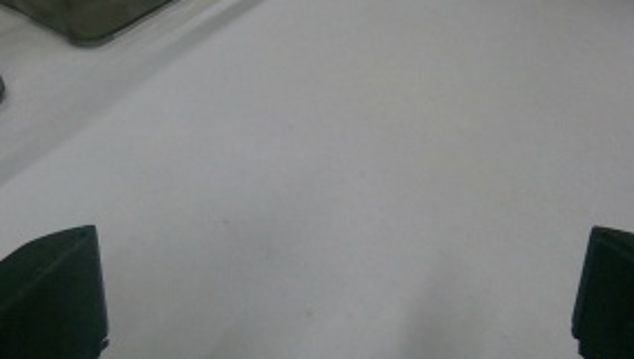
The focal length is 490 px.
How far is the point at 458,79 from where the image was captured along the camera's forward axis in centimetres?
23.1

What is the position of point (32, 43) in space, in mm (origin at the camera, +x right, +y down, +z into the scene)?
(-119, -57, 200)

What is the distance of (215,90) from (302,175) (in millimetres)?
55

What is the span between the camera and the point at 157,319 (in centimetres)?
12.9

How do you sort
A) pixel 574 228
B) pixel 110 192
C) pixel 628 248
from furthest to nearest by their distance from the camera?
1. pixel 574 228
2. pixel 110 192
3. pixel 628 248

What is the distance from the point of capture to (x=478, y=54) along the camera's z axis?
0.248 m

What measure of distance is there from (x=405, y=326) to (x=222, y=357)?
0.053 meters

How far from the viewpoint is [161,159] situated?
0.552 feet

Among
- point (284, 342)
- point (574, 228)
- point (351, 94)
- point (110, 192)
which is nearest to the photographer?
point (284, 342)

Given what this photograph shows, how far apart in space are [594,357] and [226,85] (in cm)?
16.1

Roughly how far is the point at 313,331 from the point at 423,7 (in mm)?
202

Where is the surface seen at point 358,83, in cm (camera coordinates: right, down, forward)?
(1.8, -4.2, 21.6)

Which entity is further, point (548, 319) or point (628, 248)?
point (548, 319)

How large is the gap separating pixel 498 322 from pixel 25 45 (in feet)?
0.684

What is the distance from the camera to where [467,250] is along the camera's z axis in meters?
0.163

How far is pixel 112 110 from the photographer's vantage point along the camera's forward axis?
181 mm

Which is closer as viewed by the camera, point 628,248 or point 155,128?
point 628,248

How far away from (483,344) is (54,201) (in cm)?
13.8

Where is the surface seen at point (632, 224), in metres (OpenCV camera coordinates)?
(0.118, 0.017, 0.185)

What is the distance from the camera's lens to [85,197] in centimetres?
15.2

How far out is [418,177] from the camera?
0.183 metres

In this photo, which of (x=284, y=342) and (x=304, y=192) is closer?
(x=284, y=342)

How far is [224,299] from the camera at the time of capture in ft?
0.447
